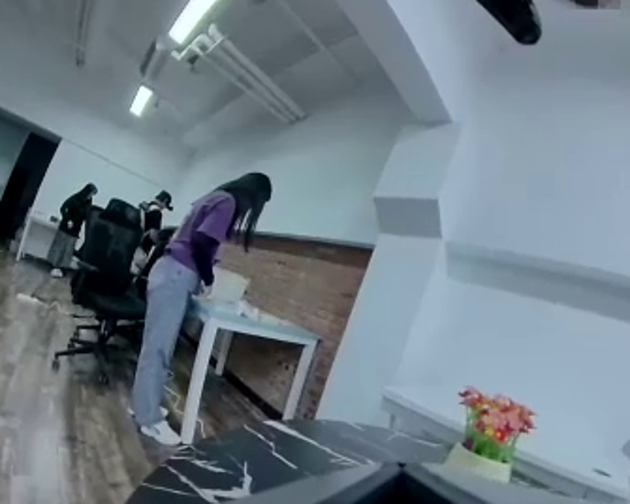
Query: Please verify whether the lens is less than 3 meters from the spot at pixel [309, 399].
1: Yes
2: No
Result: 1
Query: Need the camera-distance difference: the spot at pixel [204, 175] minus the spot at pixel [360, 441].
1: 4.28 meters
2: 6.35 meters
Result: 1
Query: Any idea how far the spot at pixel [623, 281] is from the spot at pixel [309, 399]?
1: 1.90 meters
2: 1.13 meters
Result: 1
Query: In three-dimensional space, how far apart are the spot at pixel [407, 373] and the spot at pixel [360, 441]?
1: 0.85 meters
2: 0.58 meters
Result: 1
Query: Give me the range from the camera to the spot at pixel [527, 371].
1: 1.82 meters
2: 0.92 meters
3: 1.30 meters
Result: 2
